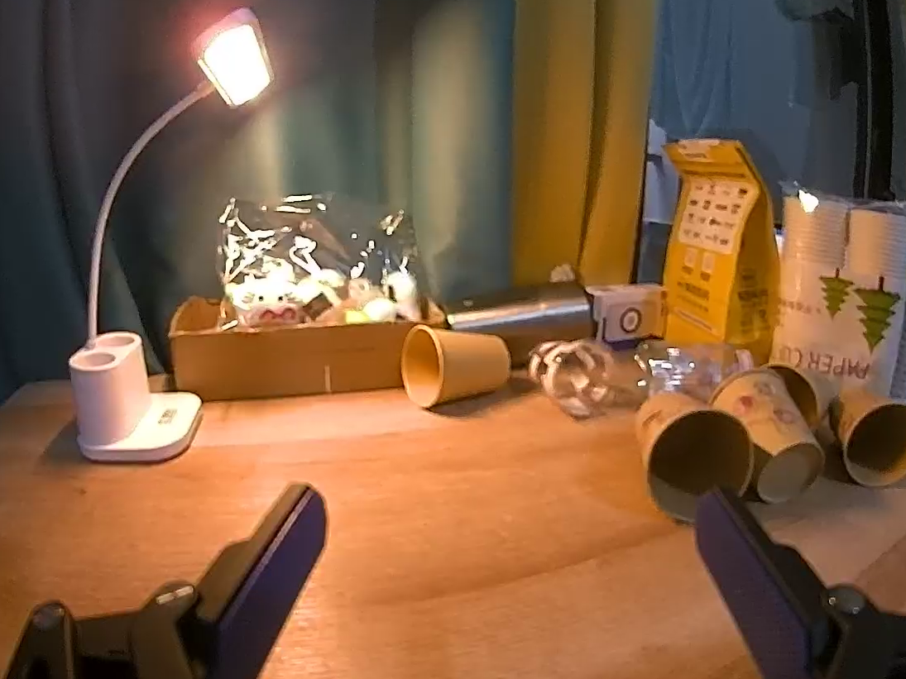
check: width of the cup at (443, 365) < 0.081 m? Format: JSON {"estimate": true}
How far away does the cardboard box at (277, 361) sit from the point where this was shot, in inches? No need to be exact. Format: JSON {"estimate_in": 16}
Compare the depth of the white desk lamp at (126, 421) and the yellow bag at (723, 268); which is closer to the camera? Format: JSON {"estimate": "white desk lamp"}
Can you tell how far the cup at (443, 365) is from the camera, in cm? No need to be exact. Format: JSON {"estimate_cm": 40}
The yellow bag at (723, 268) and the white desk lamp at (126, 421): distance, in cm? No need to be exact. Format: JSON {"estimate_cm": 57}
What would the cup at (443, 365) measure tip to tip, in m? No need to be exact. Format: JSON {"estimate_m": 0.10}
